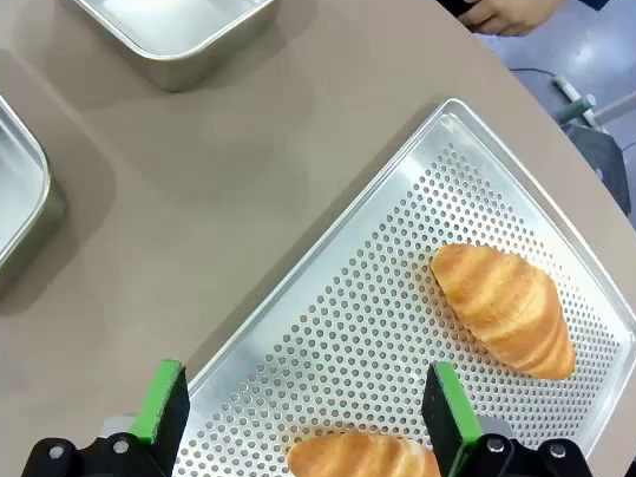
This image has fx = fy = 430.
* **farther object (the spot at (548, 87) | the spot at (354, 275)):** the spot at (548, 87)
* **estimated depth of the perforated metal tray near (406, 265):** 28.5 centimeters
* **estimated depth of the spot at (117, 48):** 25.2 centimeters
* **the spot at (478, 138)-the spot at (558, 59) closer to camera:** the spot at (478, 138)
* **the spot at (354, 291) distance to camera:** 27.4 centimeters
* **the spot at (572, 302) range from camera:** 31.3 centimeters
